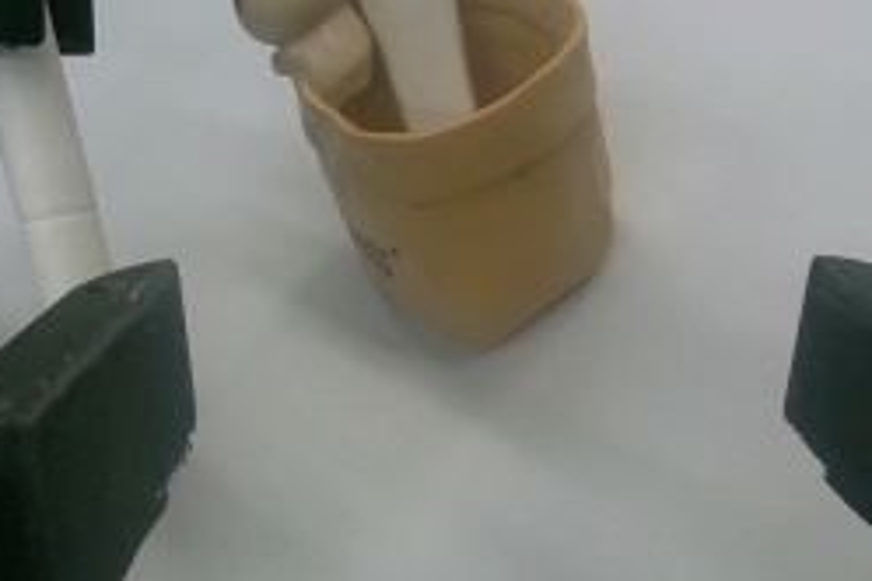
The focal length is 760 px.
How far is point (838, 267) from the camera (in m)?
0.091
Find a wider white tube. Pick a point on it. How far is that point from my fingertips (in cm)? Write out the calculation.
Where the fingertips would meet: pixel (496, 363), depth ≈ 11.2 cm
Wider white tube: pixel (22, 75), depth ≈ 12.0 cm
Ahead = object depth - fingertip depth = 12.0 - 11.2 = 0.8 cm
Right of the fingertips ≈ -7.5 cm
Down from the fingertips ≈ -4.5 cm
Straight-line distance = √(ahead² + right² + down²) = √(0.8² + (-7.5)² + (-4.5)²) = 8.8 cm
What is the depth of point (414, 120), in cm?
19.6
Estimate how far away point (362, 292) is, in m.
0.238
